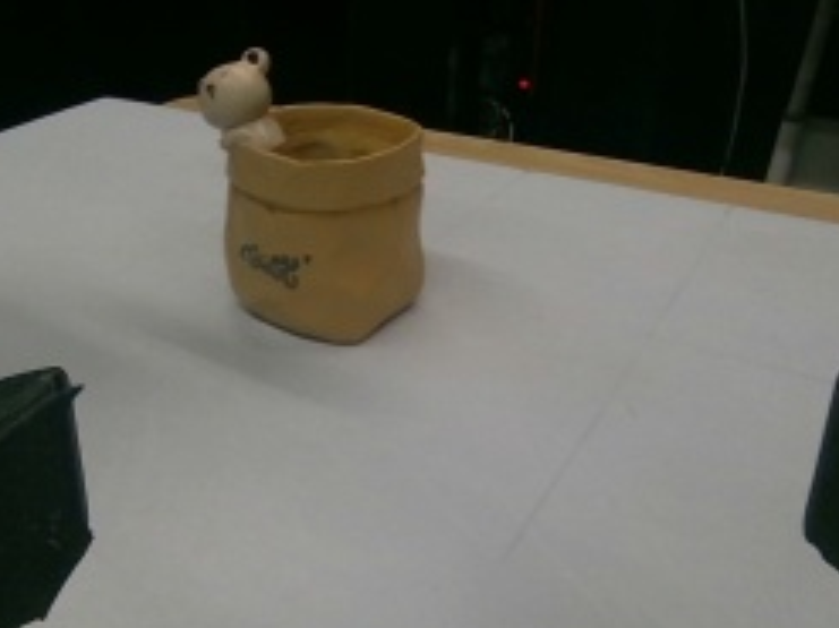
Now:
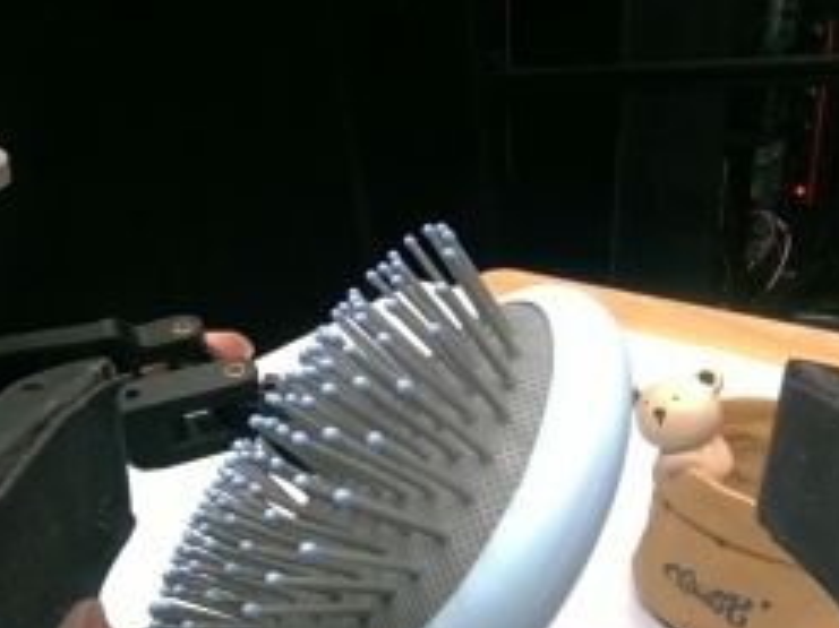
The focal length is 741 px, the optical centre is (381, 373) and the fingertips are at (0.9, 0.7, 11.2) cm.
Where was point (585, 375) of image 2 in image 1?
out of view
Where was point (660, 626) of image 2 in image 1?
[250, 316]
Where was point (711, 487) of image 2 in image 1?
[258, 154]
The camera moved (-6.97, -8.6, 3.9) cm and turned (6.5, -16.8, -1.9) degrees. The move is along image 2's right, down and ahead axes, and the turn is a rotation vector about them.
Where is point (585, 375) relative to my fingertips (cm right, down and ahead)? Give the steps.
Same point in image 1: out of view, so can't triangulate
Depth: about 8.1 cm
Right of the camera = (x - centre x) * depth / focal length = (585 - 381) * 8.1 / 741 = 2.2 cm
Down from the camera = (y - centre y) * depth / focal length = (375 - 373) * 8.1 / 741 = 0.0 cm
From the fingertips = (right, down, depth) - fingertips = (2.2, 0.0, 8.1) - (0.9, 0.7, 11.2) = (1.3, -0.7, -3.1) cm
If I closed now, would that point be between the fingertips? maybe
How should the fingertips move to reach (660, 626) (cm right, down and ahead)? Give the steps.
Same point in image 1: (250, 316)
Lens distortion: small
Without the rotation = (250, 316) rotated by (-6.5, 16.8, 1.9) degrees = (470, 400)
Parallax in y = 400 - 626 = -226 px
Pixels from centre = 400 - 373 = 27 px
Depth = (focal length * move down - pixels from centre * move ahead) / parallax = (741 * (-8.6) - 27 * 3.9) / (-226) = (-6372.6 - 105.3) / (-226) = -6477.9 / (-226) = 28.7 cm
Right of the camera = (x - centre x) * depth / focal length = (660 - 381) * 28.7 / 741 = 10.8 cm
Down from the camera = (y - centre y) * depth / focal length = (626 - 373) * 28.7 / 741 = 9.8 cm
From the fingertips = (right, down, depth) - fingertips = (10.8, 9.8, 28.7) - (0.9, 0.7, 11.2) = (9.9, 9.1, 17.5) cm
If I closed now, would that point be between the fingertips? no
